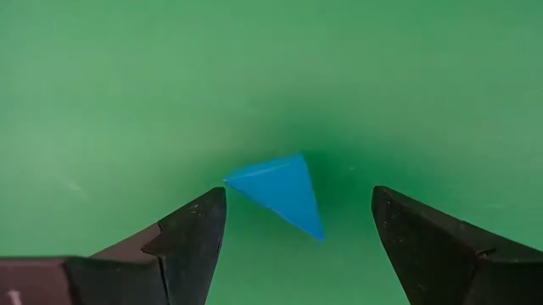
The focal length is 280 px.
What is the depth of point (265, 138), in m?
0.121
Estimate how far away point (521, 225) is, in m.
0.117
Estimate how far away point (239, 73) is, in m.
0.119
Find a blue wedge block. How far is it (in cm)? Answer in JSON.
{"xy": [280, 192], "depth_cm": 10.3}
